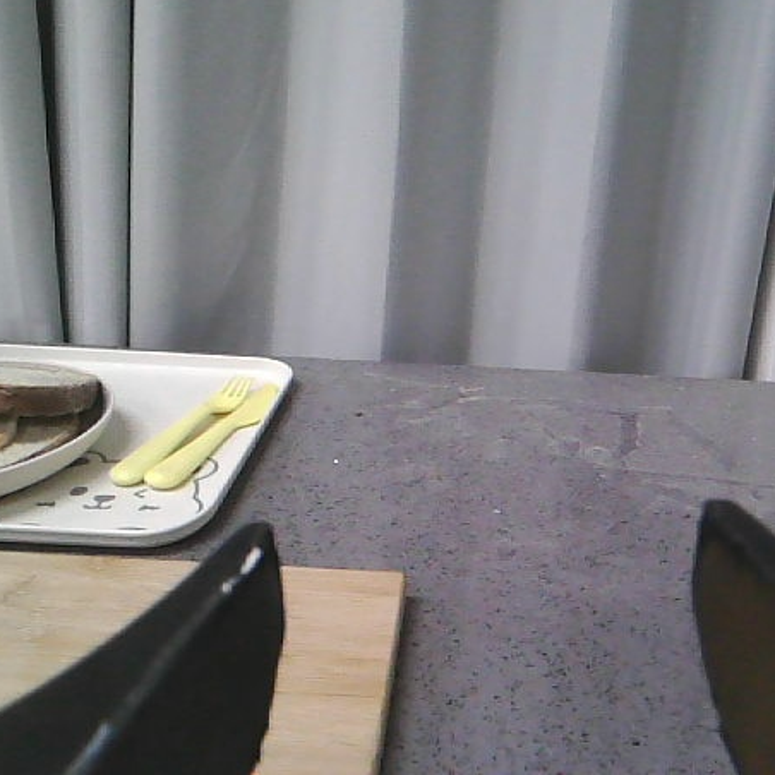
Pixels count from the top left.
(1) Measure how far the cutting board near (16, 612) sits above or below the gripper's centerline in the wrist view. In cm, please. Tell me briefly.
Solution: Looks like 16.9 cm down.
(2) If the hand keeps moving straight where it points, how far until the fingertips are level with the tray near (78, 510) in cm? Tell me briefly.
Solution: Something like 31.5 cm.
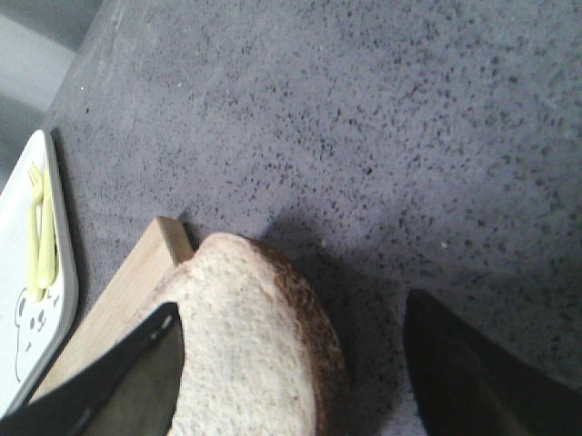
(3) Measure how far the bread sits above or below the gripper's centerline in the wrist view. In cm, please. Tell me briefly.
Solution: Looks like 3.3 cm down.
(4) If the hand keeps moving straight where it points, how far until the fingertips are level with the bread in cm? Tell me briefly.
Solution: Something like 2.1 cm.
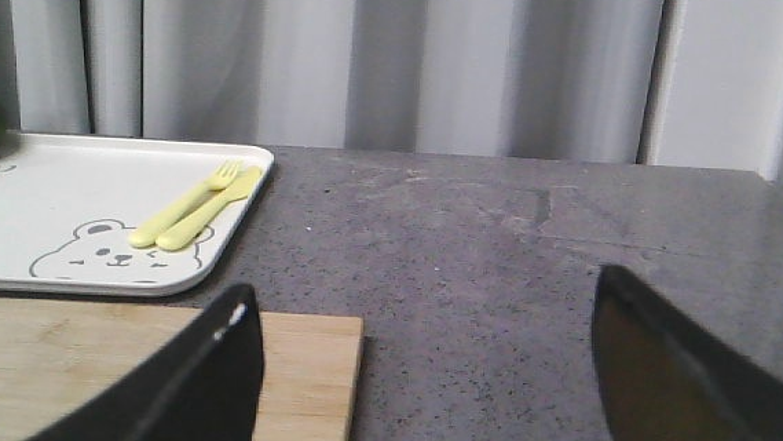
(5) Measure how far the cutting board near (52, 352) sits above or below the gripper's centerline in the wrist view. In cm, please. Tell me briefly.
Solution: Looks like 16.6 cm down.
(6) If the hand keeps moving straight where it points, how far until the fingertips are level with the cutting board near (52, 352) in cm? Tell me briefly.
Solution: Something like 20.7 cm.
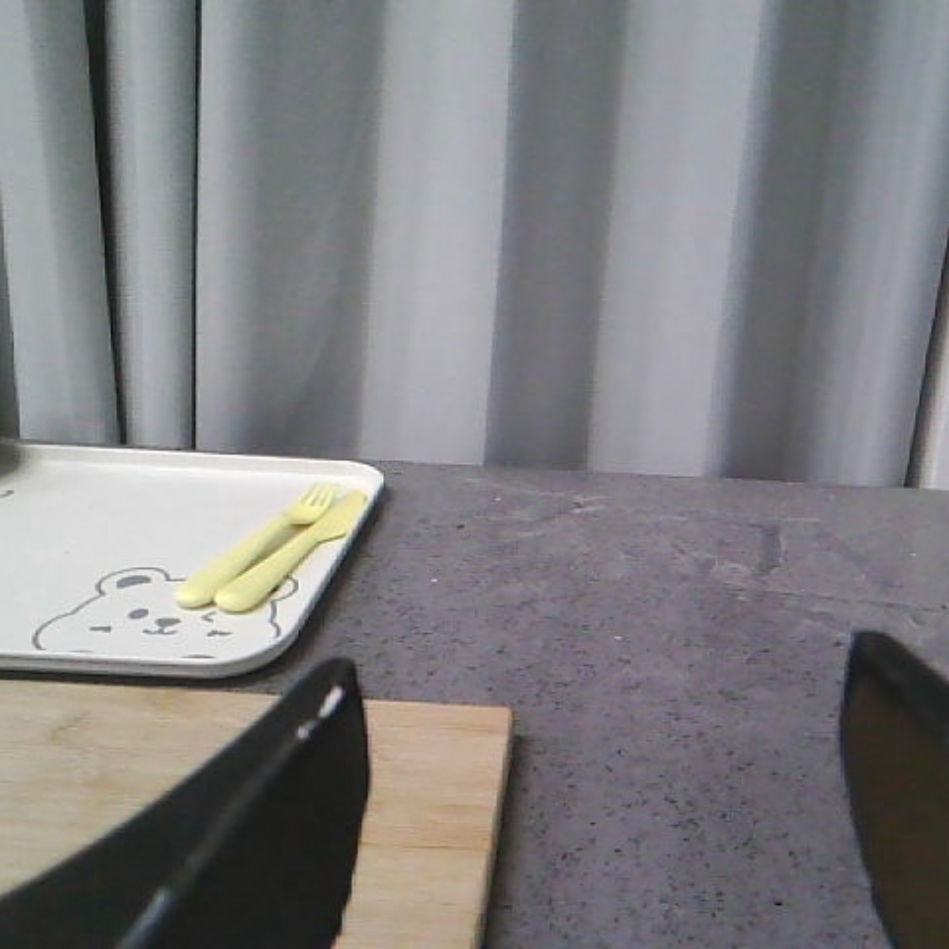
(7) Measure how far the cutting board near (66, 760) sits above or below the gripper's centerline in the wrist view. In cm, please. Tell me briefly.
Solution: Looks like 16.7 cm down.
(8) If the hand keeps moving straight where it points, how far until the fingertips are level with the cutting board near (66, 760) in cm? Tell me briefly.
Solution: Something like 20.6 cm.
